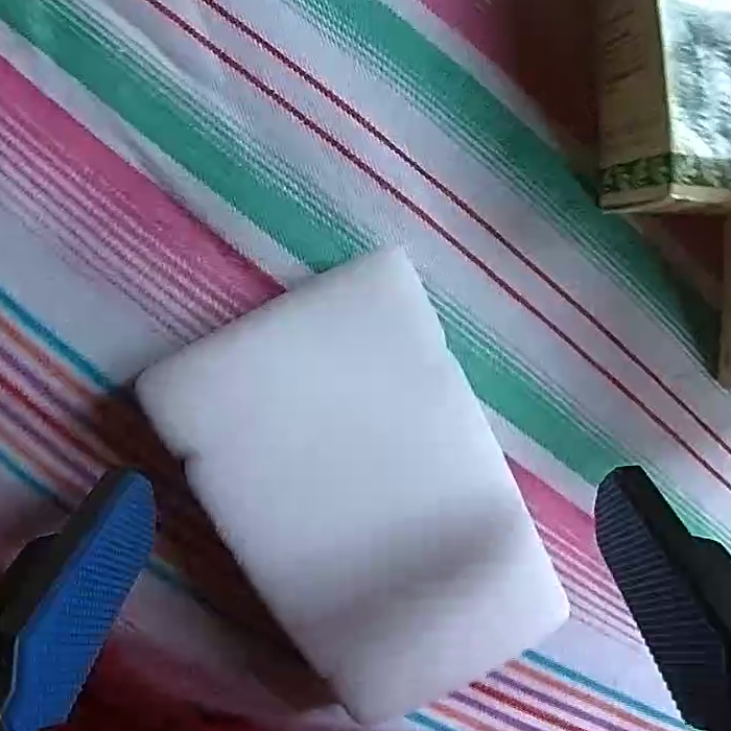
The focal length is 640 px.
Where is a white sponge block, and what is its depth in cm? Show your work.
Position in the image: (326, 427)
Opposite edges: (240, 563), (489, 426)
Span in the image = √((489 − 240)² + (563 − 426)²) = 284 px
True span ≈ 6.0 cm
Depth = focal length × true span ÷ span in the image = 640 × 6.0 ÷ 284 = 13.5 cm
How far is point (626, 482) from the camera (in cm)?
9.9
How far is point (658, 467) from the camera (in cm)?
16.1
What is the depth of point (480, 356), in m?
0.149
